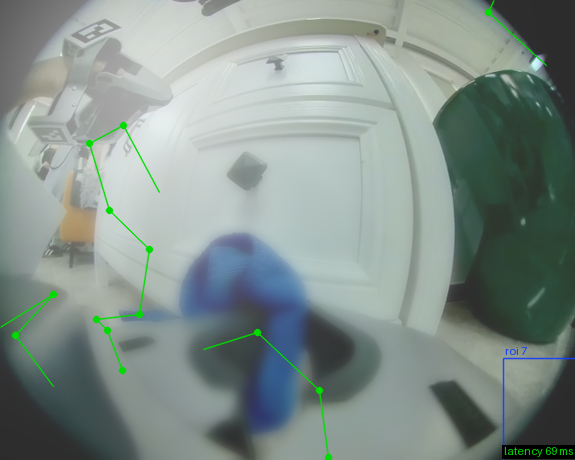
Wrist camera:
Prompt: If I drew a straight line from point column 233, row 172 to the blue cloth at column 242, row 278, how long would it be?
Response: 9.1 cm

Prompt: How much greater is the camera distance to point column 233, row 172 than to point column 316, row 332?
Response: 3.6 cm

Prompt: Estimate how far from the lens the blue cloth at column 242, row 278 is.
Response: 7.9 cm

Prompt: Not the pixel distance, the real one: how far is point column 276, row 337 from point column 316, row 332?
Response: 2.8 cm

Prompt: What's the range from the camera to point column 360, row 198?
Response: 10.7 cm

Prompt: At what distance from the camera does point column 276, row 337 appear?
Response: 7.9 cm

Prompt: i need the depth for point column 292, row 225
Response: 11.8 cm

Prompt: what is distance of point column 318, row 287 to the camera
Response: 10.7 cm

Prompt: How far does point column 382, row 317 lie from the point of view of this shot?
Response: 9.5 cm

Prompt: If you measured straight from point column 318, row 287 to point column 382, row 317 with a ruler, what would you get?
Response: 6.7 cm

